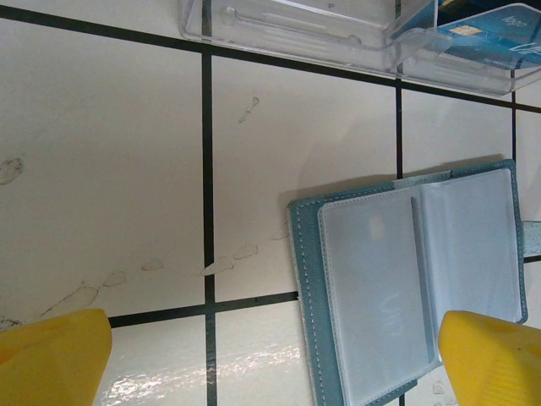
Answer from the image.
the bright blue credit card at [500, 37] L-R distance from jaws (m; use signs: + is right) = +0.112
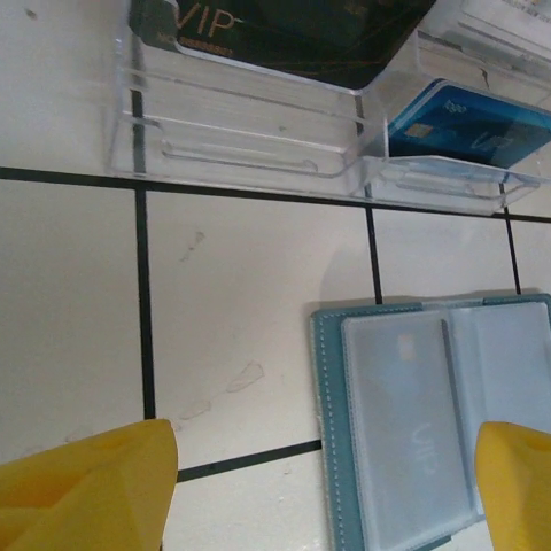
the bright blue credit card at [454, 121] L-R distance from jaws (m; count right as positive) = +0.055
